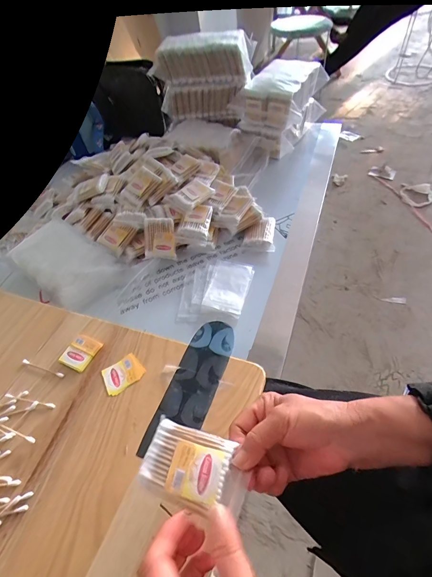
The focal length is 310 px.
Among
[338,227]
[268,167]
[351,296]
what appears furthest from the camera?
[338,227]

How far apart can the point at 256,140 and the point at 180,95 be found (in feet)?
0.72

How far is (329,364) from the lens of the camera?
919 mm

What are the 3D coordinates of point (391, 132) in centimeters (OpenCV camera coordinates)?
(101.9, -90.5, 180.5)

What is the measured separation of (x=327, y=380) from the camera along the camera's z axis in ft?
2.95

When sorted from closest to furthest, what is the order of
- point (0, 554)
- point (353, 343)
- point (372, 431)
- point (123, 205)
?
point (372, 431) → point (0, 554) → point (123, 205) → point (353, 343)

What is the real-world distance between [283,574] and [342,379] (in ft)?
1.53

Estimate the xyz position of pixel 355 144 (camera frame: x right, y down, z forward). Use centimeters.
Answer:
(76.4, -78.7, 169.5)

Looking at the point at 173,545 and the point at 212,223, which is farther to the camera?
the point at 212,223

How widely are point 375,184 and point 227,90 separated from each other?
1000 millimetres

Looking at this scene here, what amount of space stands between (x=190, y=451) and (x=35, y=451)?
0.704 ft

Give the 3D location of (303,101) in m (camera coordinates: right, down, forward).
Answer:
(0.225, -0.482, 0.802)

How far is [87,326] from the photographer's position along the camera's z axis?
0.47 m

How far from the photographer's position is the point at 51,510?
1.059 feet

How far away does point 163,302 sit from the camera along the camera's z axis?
0.55m

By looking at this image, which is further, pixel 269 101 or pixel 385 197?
pixel 385 197

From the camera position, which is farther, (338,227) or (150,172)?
(338,227)

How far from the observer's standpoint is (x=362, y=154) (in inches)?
64.35

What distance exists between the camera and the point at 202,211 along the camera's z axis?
61.2cm

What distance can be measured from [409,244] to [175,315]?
1048 mm

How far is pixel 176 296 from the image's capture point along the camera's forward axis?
0.55m

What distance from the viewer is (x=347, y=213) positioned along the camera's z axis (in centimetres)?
133.1

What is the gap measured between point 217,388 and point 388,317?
0.83 m
